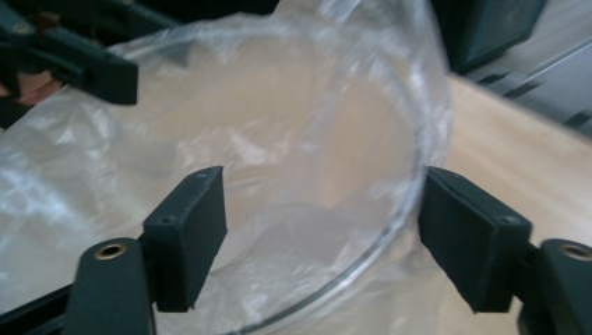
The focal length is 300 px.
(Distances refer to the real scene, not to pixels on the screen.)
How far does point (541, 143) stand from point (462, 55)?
1.25 m

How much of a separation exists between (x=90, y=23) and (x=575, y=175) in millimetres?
405

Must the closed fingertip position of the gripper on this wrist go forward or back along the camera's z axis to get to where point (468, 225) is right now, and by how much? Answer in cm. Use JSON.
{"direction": "back", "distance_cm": 4.2}

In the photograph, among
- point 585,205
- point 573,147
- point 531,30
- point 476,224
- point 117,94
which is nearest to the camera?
point 476,224

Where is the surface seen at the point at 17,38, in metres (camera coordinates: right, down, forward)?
(-0.115, -0.053, 0.125)

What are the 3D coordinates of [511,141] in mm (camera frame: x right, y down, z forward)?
(224, -26, 312)

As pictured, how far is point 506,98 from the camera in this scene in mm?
1371

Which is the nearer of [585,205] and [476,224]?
[476,224]

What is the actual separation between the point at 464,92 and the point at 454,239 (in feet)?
1.18

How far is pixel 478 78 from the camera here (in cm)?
148.3

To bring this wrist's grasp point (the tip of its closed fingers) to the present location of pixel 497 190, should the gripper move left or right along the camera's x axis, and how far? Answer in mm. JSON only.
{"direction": "right", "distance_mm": 174}

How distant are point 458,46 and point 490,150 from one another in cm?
120.4

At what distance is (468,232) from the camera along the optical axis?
0.07m

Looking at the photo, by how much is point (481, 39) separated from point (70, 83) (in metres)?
1.63

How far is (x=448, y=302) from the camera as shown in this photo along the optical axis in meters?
0.21

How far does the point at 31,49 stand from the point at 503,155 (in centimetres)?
36.5

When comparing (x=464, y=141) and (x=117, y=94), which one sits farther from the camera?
(x=464, y=141)

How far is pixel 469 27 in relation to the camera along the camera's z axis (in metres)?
1.24

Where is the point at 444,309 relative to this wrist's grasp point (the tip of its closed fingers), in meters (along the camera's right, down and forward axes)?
(0.095, 0.092, 0.097)

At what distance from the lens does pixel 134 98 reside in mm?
145

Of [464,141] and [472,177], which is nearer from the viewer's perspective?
[472,177]

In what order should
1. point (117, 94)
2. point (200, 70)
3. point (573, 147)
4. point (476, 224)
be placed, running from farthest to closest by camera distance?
point (573, 147), point (200, 70), point (117, 94), point (476, 224)

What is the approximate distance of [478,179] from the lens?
0.28 metres

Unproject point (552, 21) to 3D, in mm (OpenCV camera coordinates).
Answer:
(1538, -872, 1806)

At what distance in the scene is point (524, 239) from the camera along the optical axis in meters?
0.06

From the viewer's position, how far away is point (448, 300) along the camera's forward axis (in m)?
0.21

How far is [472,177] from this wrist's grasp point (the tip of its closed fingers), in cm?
23.3
